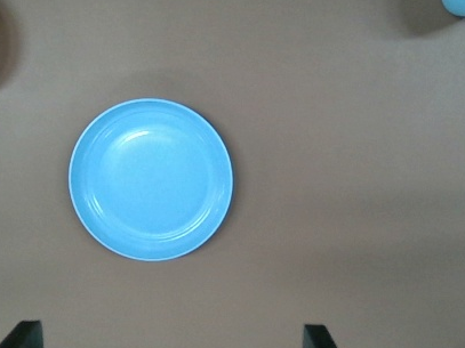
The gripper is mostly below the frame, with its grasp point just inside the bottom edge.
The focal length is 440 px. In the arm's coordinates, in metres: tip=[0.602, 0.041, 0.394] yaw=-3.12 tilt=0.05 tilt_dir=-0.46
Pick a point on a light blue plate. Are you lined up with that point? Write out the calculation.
Light blue plate: at (151, 180)
Where the gripper would land: (207, 192)
Gap right in the image ≈ -0.069 m
Gap up in the image ≈ 0.014 m
Image right, in the arm's axes = (cos(yaw), sin(yaw)) = (cos(-3.12), sin(-3.12)) = (-1.000, -0.022)
Image up, in the arm's axes = (-sin(yaw), cos(yaw)) = (0.022, -1.000)
Move = gap right · image right + gap up · image up = -0.069 · (-1.000, -0.022) + 0.014 · (0.022, -1.000) = (0.069, -0.012) m
New position = tip + move = (0.602, 0.041) + (0.069, -0.012) = (0.671, 0.029) m
Length of the move = √(0.069² + (-0.012)²) = 0.070 m
Lined up (within 0.02 m)? 0.070 ≥ 0.02, so no
